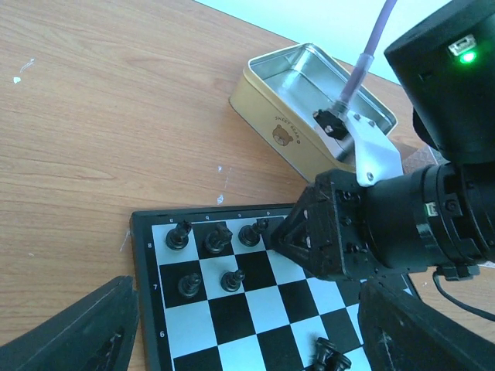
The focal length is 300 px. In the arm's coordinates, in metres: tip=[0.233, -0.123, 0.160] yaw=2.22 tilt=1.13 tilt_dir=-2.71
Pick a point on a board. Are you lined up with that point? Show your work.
Board: pixel (264, 326)
Where the gripper would land if lowered straight down: (161, 355)
Offset right in the image ≈ 0.075 m
Offset up in the image ≈ 0.025 m
Image right, in the arm's axes = (cos(yaw), sin(yaw)) = (cos(2.22), sin(2.22)) = (-0.605, 0.797)
Image up, in the arm's axes = (-sin(yaw), cos(yaw)) = (-0.797, -0.605)
Move = offset right × image right + offset up × image up = 0.075 × (-0.605, 0.797) + 0.025 × (-0.797, -0.605) = (-0.065, 0.045) m
New position = tip + move = (0.233, -0.123) + (-0.065, 0.045) = (0.168, -0.078) m
Distance to move = √((-0.065)² + 0.045²) = 0.079 m
Lined up (within 0.02 m)? 0.079 ≥ 0.02, so no
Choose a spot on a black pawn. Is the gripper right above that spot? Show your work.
Black pawn: pixel (230, 280)
Where the gripper would land if lowered straight down: (161, 355)
Offset right in the image ≈ 0.043 m
Offset up in the image ≈ 0.053 m
Image right, in the arm's axes = (cos(yaw), sin(yaw)) = (cos(2.22), sin(2.22)) = (-0.605, 0.797)
Image up, in the arm's axes = (-sin(yaw), cos(yaw)) = (-0.797, -0.605)
Move = offset right × image right + offset up × image up = 0.043 × (-0.605, 0.797) + 0.053 × (-0.797, -0.605) = (-0.068, 0.002) m
New position = tip + move = (0.233, -0.123) + (-0.068, 0.002) = (0.165, -0.121) m
Distance to move = √((-0.068)² + 0.002²) = 0.068 m
Lined up (within 0.02 m)? 0.068 ≥ 0.02, so no
